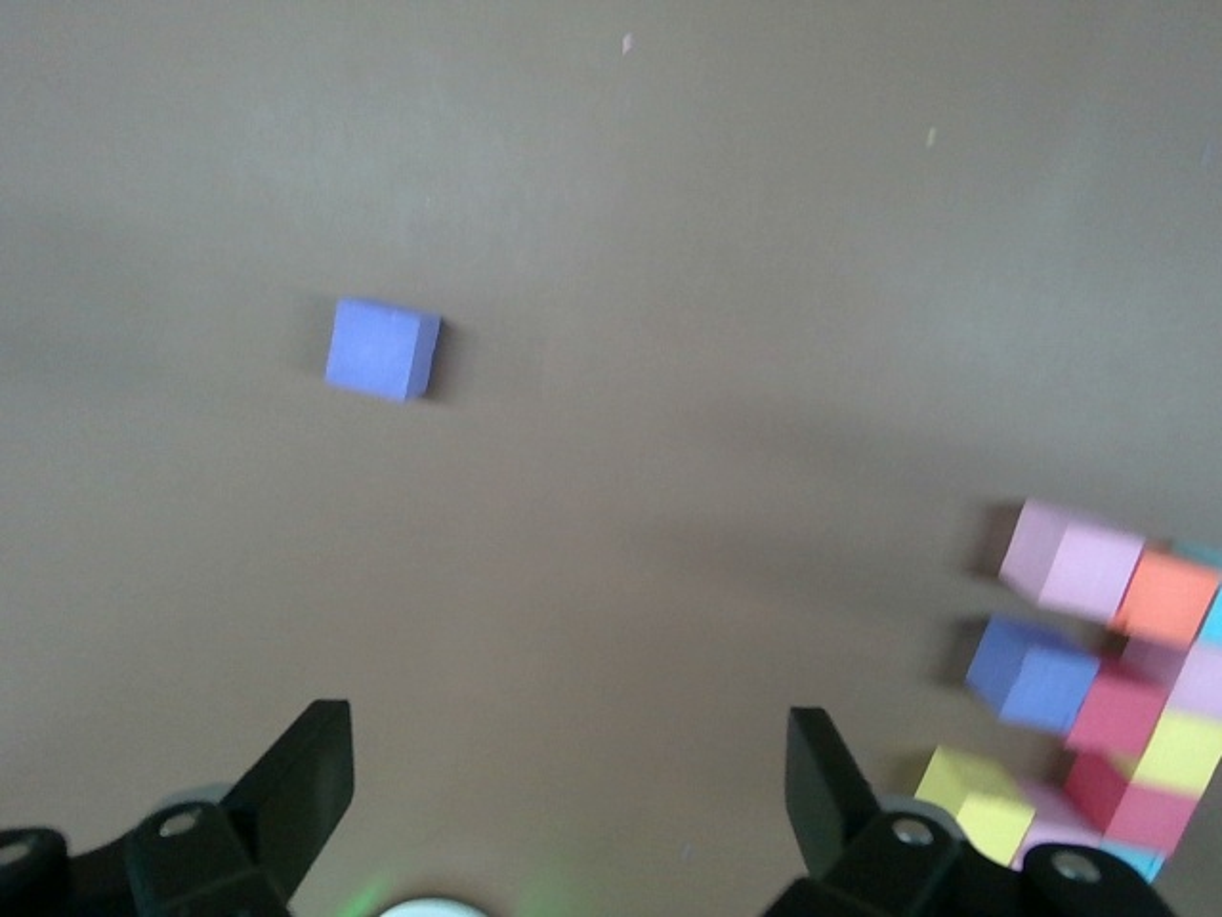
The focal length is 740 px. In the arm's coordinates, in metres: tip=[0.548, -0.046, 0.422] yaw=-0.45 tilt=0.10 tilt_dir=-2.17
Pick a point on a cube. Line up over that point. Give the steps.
Cube: pixel (384, 342)
Spot straight below the gripper: (611, 442)
Offset right in the picture ≈ -0.155 m
Offset up in the picture ≈ 0.083 m
Picture right, in the arm's axes = (cos(yaw), sin(yaw)) = (cos(-0.45), sin(-0.45)) = (0.900, -0.435)
Picture up, in the arm's axes = (-sin(yaw), cos(yaw)) = (0.435, 0.900)
Move = offset right × picture right + offset up × picture up = -0.155 × (0.900, -0.435) + 0.083 × (0.435, 0.900) = (-0.103, 0.142) m
Target = tip + move = (0.548, -0.046) + (-0.103, 0.142) = (0.445, 0.096) m
Length of the move = √((-0.103)² + 0.142²) = 0.175 m
Lined up before the move (within 0.02 m)? 0.175 ≥ 0.02, so no
